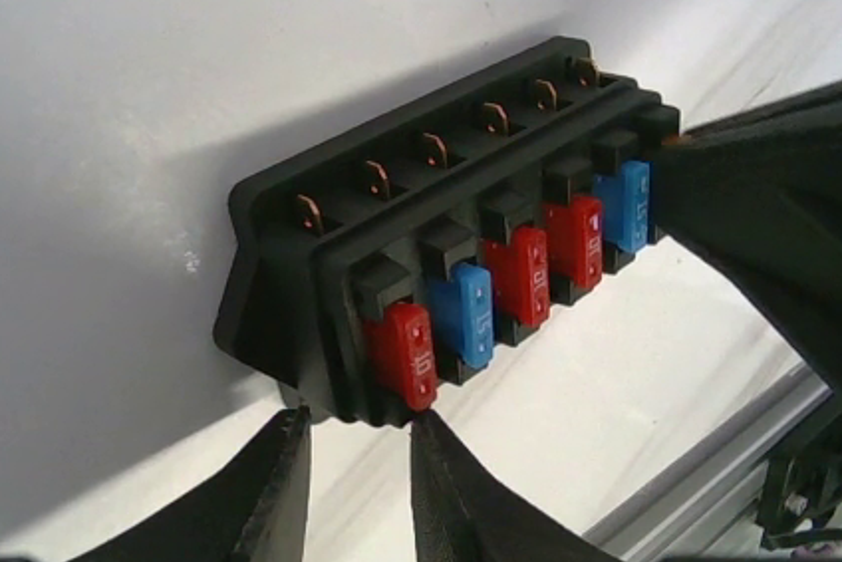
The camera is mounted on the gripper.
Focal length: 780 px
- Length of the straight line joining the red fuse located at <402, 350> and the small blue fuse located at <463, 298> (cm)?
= 1.4
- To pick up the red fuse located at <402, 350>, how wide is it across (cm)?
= 1.1
